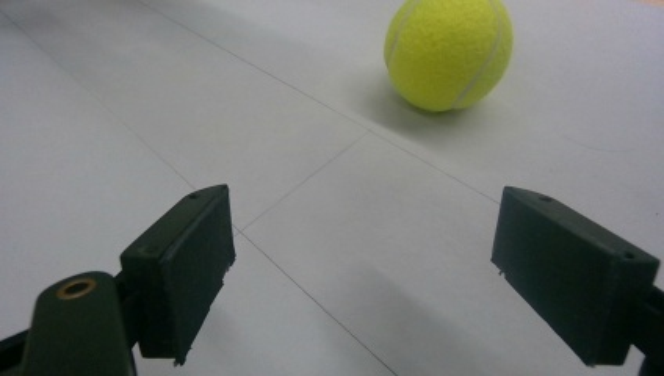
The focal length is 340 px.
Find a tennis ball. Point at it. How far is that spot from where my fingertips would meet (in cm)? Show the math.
Where the fingertips would meet: pixel (358, 214), depth ~ 11.2 cm
Tennis ball: pixel (448, 41), depth ~ 15.9 cm
Ahead = object depth - fingertip depth = 15.9 - 11.2 = 4.7 cm
Right of the fingertips ~ 4.6 cm
Down from the fingertips ~ -7.7 cm
Distance = sqrt(ahead**2 + right**2 + down**2) = sqrt(4.7**2 + 4.6**2 + (-7.7)**2) = 10.1 cm
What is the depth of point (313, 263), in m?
0.14
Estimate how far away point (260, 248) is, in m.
0.15
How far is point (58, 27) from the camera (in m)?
0.28
